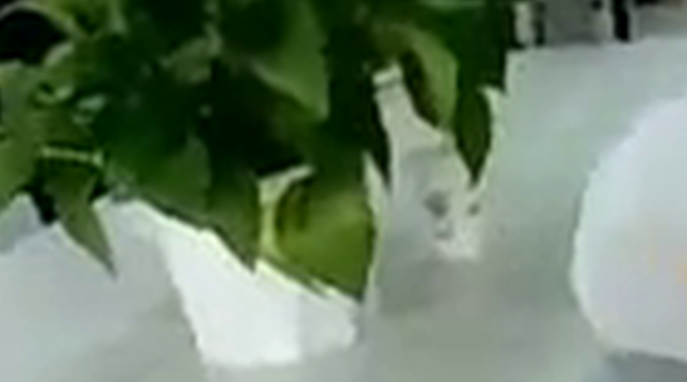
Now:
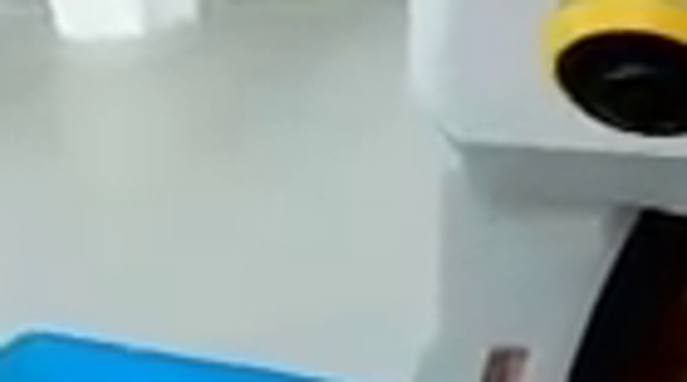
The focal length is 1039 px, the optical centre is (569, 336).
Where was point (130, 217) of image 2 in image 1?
out of view
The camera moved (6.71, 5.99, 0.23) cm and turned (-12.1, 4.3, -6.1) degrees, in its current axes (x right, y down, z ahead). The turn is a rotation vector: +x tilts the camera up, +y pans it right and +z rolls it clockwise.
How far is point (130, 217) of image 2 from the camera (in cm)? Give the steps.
Same point in image 1: out of view, so can't triangulate
Depth ~ 42.5 cm
